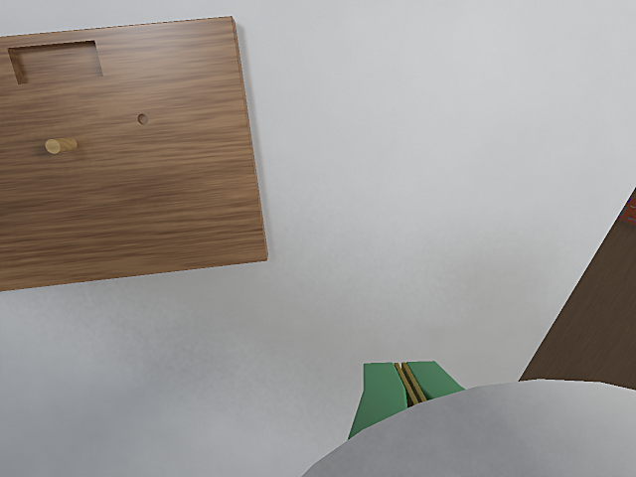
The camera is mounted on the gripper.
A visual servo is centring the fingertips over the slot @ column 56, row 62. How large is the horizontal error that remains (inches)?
7.4 inches.
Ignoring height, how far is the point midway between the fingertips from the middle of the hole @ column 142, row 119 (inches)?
5.5 inches.
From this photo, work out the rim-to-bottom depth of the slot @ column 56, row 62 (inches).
0.3 inches.
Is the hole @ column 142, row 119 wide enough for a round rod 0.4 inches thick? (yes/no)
No.
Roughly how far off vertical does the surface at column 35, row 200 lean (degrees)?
90 deg.
